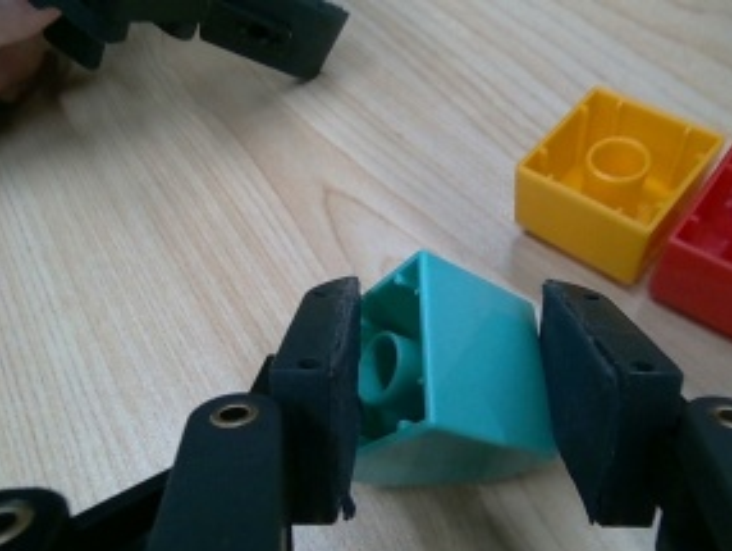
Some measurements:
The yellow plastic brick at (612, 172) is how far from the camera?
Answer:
0.125 m.
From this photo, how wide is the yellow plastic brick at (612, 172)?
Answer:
0.032 m.
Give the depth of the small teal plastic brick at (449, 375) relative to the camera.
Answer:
0.081 m.
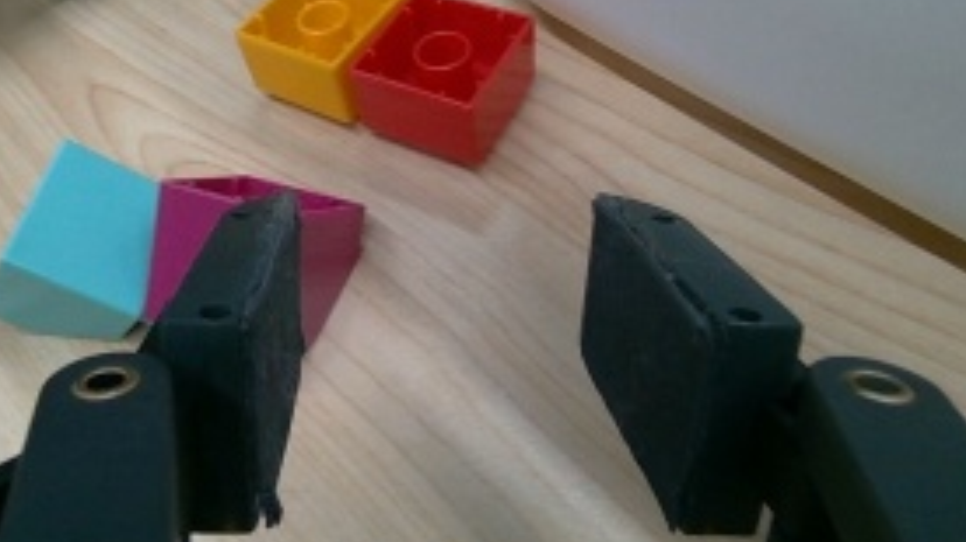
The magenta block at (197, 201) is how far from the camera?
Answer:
0.145 m.
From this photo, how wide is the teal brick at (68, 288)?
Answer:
0.027 m.
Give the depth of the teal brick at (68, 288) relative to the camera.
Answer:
0.150 m.
